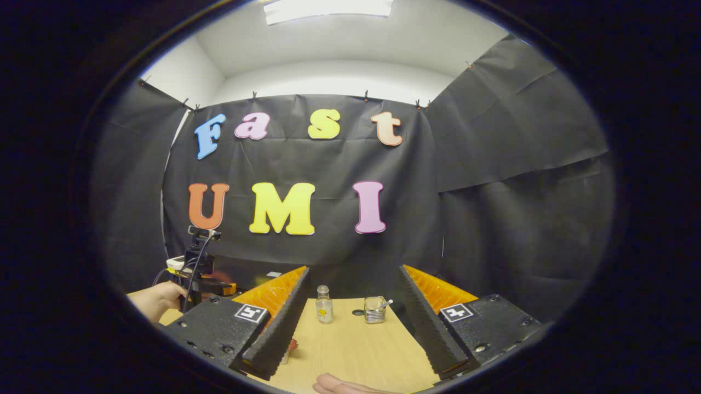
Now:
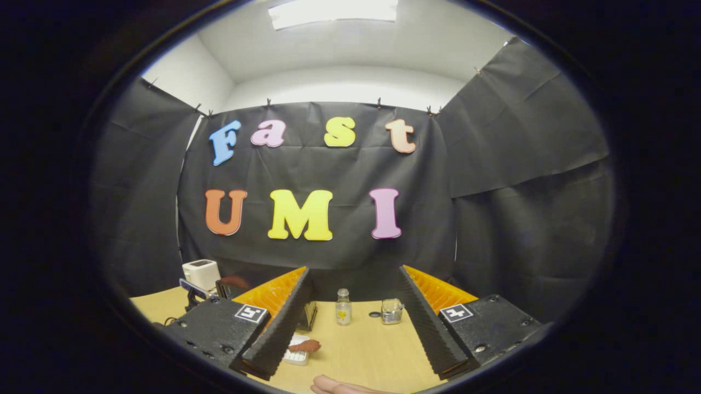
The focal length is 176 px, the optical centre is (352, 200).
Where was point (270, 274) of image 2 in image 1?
[254, 270]
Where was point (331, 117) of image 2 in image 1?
[316, 109]
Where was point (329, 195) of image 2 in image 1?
[312, 188]
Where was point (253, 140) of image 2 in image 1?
[237, 133]
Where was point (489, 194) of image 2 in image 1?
[478, 189]
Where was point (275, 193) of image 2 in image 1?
[257, 187]
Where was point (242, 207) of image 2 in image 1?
[224, 201]
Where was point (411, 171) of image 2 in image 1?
[397, 164]
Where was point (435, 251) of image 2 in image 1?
[421, 247]
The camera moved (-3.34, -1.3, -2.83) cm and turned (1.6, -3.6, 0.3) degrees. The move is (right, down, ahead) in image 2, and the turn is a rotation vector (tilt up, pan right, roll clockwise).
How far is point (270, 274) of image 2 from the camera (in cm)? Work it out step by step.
Match in image 1: (254, 270)
Lens distortion: too large to triangulate
Depth ≈ 80.4 cm
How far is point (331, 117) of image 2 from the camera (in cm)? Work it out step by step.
Match in image 1: (316, 109)
Lens distortion: too large to triangulate
Depth ≈ 105.2 cm
